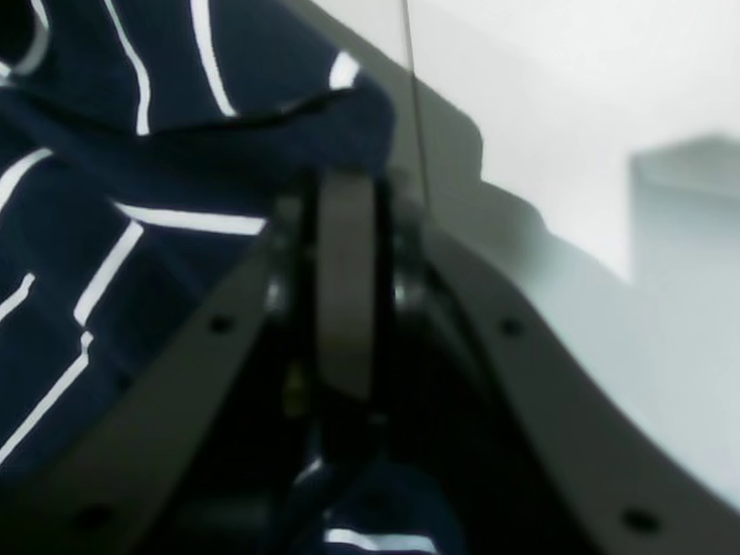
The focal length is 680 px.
Query: Does point x=475, y=232 sit beyond the 8.7 centimeters mark from the camera? True or false?
Result: True.
Query: Does point x=526, y=4 sit beyond the 30 centimeters mark from the camera? True or false?
Result: False.
Query: Does point x=451, y=42 sit beyond the 9 centimeters mark from the camera? True or false?
Result: True.
Query: Does point x=445, y=345 sit beyond the 6.5 centimeters mark from the camera? True or false?
Result: True.
Query: Does point x=373, y=9 sit beyond the 10 centimeters mark from the camera? True or false?
Result: True.
Query: Does point x=679, y=348 sit beyond the 9 centimeters mark from the camera? True or false?
Result: True.
Query: Along the viewing direction, how far away is point x=187, y=450?
Result: About 6.4 centimeters.
